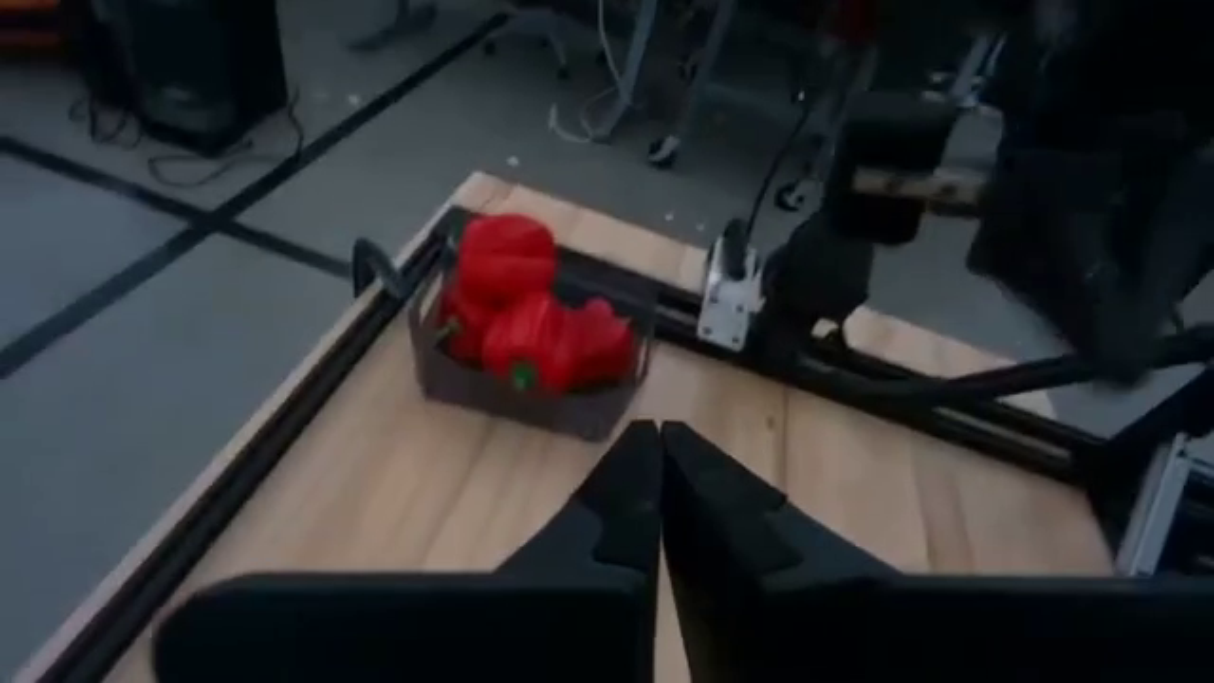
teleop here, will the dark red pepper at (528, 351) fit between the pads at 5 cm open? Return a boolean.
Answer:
False
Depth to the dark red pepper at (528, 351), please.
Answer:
46.8 cm
